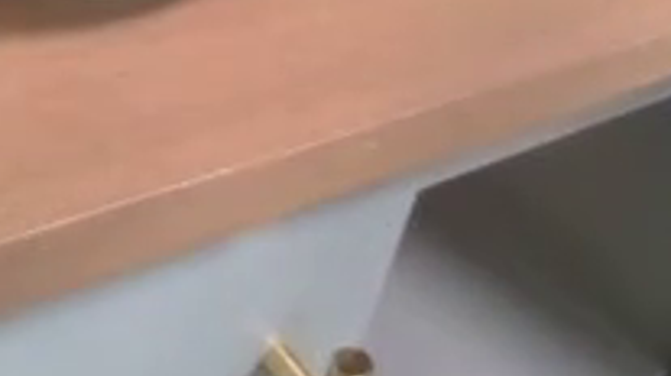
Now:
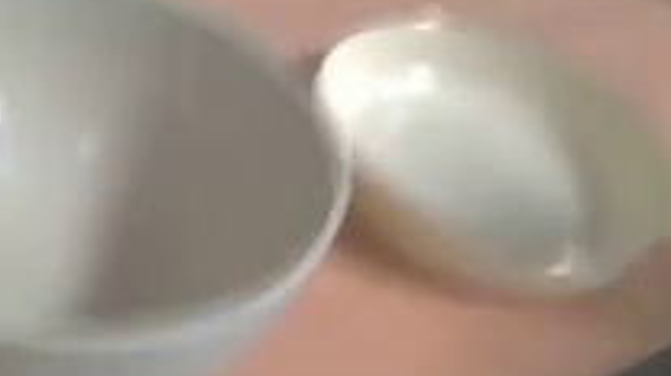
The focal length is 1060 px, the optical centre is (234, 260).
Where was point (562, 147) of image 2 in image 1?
out of view
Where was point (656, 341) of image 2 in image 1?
out of view
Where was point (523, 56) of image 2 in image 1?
out of view
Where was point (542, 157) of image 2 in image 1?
out of view
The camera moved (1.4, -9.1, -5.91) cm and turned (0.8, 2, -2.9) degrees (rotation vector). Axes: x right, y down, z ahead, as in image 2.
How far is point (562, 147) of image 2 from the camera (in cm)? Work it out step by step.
Match in image 1: out of view, so can't triangulate
Estimated depth ≈ 43.6 cm
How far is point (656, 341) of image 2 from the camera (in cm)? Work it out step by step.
Match in image 1: out of view, so can't triangulate
Estimated depth ≈ 35.9 cm
